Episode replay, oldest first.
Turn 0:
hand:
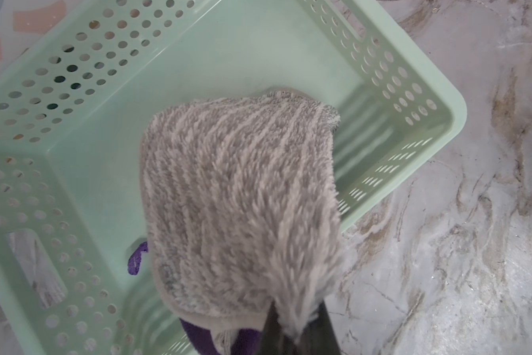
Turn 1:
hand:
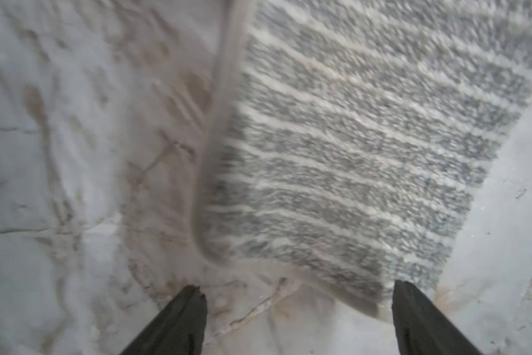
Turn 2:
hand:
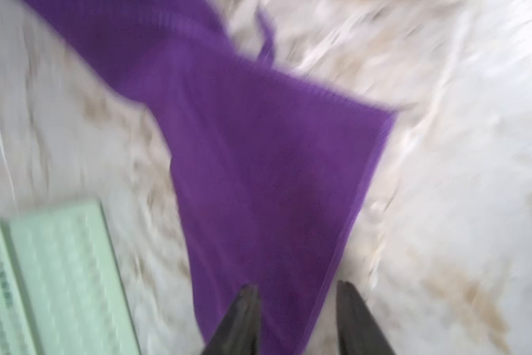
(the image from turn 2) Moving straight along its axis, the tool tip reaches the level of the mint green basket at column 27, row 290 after 8.3 cm.
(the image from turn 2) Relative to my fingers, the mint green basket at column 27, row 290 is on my left.
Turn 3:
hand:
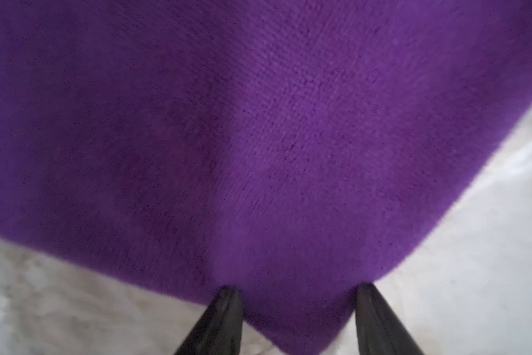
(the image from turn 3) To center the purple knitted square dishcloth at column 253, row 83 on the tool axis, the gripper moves 1.3 cm to the left and 6.8 cm up.
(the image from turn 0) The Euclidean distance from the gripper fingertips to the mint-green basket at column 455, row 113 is 14.4 cm.
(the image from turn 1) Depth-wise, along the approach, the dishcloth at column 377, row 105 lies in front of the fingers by 4.0 cm.
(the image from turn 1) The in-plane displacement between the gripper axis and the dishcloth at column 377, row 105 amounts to 3.1 cm to the right and 5.2 cm up.
